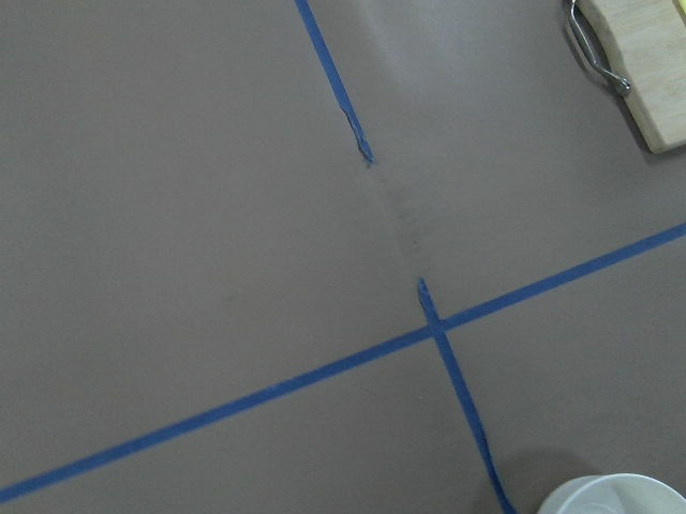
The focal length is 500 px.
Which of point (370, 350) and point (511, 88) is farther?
point (511, 88)

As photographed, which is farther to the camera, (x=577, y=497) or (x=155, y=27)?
(x=155, y=27)

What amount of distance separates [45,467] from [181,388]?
0.353 ft

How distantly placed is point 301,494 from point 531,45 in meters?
0.425

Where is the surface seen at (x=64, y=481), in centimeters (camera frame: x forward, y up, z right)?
(35.3, -15.8, -19.8)

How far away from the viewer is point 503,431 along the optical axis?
15.04 inches

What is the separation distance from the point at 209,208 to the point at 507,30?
31.0 centimetres

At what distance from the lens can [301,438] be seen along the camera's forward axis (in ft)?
1.214

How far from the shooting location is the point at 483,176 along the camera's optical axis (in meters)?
0.422

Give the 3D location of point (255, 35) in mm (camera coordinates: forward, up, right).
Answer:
(434, 195, -77)

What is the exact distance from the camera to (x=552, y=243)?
414 mm

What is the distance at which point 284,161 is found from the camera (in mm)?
413

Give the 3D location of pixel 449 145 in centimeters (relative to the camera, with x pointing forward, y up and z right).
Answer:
(42.5, 9.8, 9.0)

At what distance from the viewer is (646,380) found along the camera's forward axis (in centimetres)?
39.7

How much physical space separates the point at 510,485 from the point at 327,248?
228 millimetres

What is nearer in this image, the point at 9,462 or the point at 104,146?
the point at 9,462

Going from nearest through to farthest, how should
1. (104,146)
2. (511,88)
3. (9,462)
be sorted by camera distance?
(9,462)
(104,146)
(511,88)

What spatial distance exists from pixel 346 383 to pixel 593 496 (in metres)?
0.200

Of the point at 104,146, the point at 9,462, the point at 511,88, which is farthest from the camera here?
the point at 511,88

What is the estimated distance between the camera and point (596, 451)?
0.384 metres

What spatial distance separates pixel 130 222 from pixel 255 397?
0.169m

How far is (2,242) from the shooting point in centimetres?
38.4

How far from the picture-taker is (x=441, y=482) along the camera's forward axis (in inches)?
14.63
